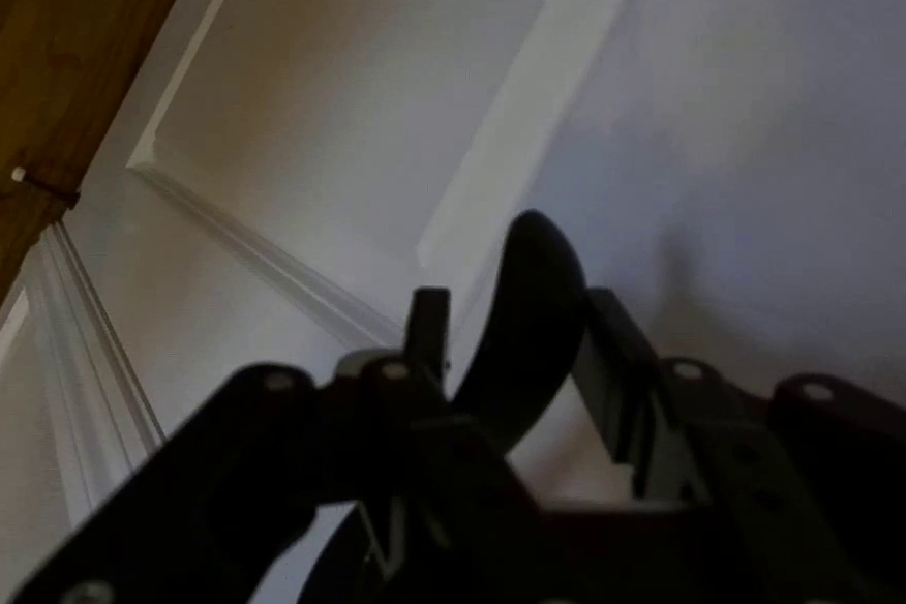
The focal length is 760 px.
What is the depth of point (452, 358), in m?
0.270
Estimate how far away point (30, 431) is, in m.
0.654
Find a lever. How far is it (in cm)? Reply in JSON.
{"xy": [531, 306], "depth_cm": 16.5}
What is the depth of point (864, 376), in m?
0.162
